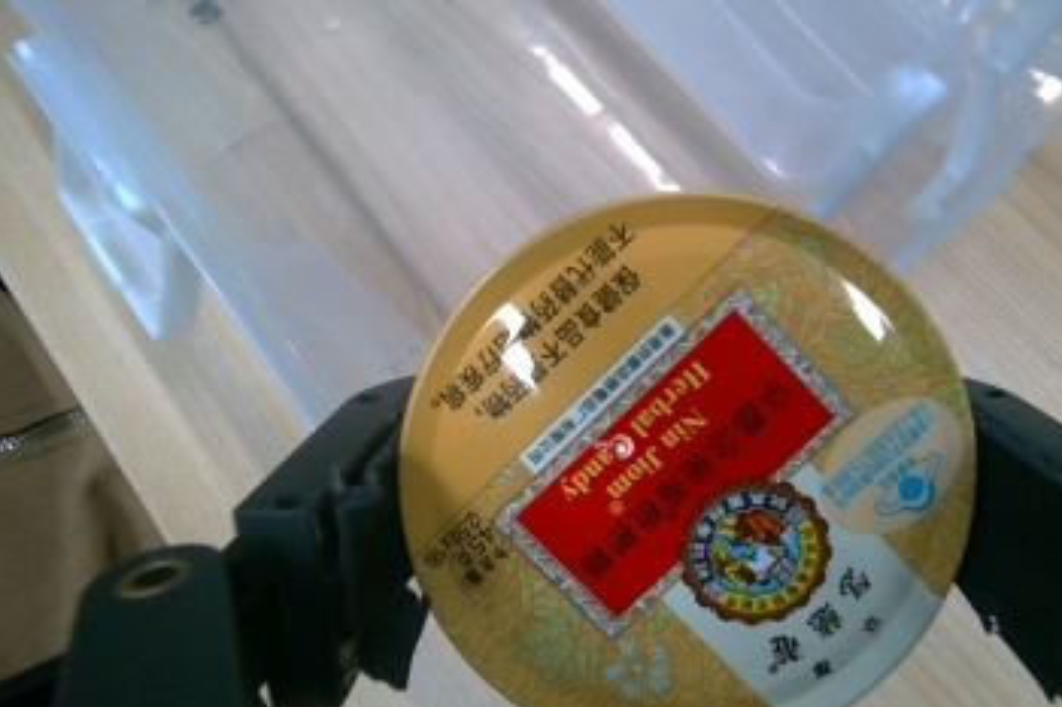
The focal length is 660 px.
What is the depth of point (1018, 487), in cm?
7.3
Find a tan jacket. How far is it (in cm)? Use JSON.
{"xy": [62, 523], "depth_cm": 26.3}
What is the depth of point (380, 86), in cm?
28.0
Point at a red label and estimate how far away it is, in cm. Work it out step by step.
Pixel: (729, 414)
Edges: (565, 567), (785, 363)
Apparent span = √((785 - 565)² + (567 - 363)²) = 300 px
True span ≈ 3.3 cm
Distance = focal length · true span / apparent span = 660 · 3.3 / 300 = 7.3 cm
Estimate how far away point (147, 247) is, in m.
0.194
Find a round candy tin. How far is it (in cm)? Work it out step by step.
Pixel: (687, 456)
Edges: (402, 459), (972, 459)
Apparent span = 972 - 402 = 570 px
True span ≈ 6.4 cm
Distance = focal length · true span / apparent span = 660 · 6.4 / 570 = 7.4 cm
